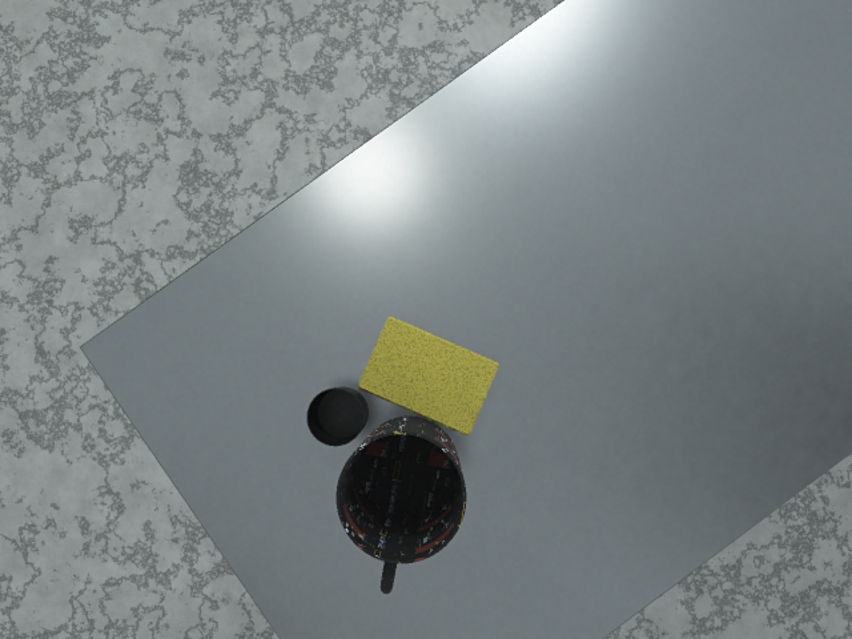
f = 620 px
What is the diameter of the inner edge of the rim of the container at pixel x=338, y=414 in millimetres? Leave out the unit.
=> 50
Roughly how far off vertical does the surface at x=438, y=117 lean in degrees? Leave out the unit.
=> 90
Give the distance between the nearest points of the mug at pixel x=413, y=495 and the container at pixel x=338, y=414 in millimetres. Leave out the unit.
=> 7
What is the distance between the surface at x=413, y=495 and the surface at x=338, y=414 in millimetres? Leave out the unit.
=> 105
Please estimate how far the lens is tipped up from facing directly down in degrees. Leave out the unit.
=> 4
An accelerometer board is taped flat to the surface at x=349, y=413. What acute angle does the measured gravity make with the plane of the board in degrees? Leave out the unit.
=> 90
